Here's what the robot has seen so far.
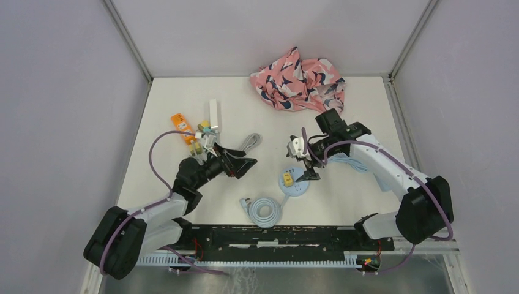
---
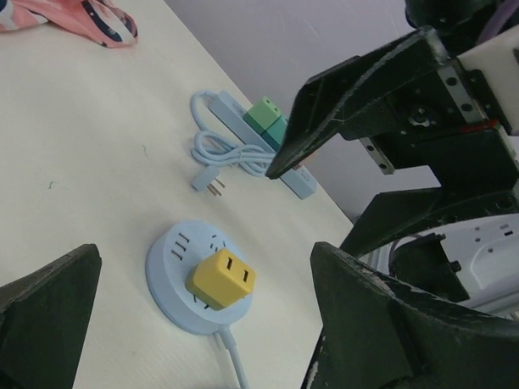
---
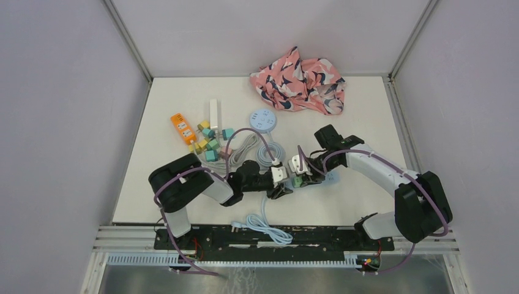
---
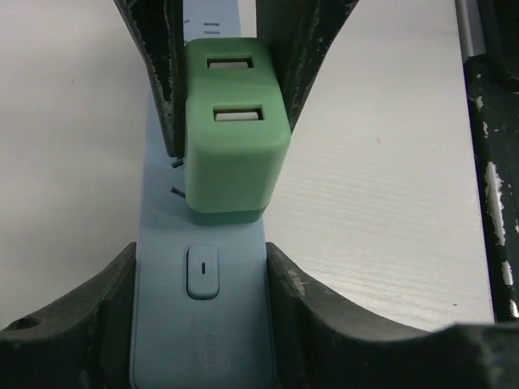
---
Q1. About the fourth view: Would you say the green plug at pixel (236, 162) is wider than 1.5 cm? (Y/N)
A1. Y.

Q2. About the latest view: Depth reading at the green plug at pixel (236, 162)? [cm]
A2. 9.1 cm.

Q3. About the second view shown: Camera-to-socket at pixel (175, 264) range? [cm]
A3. 32.3 cm.

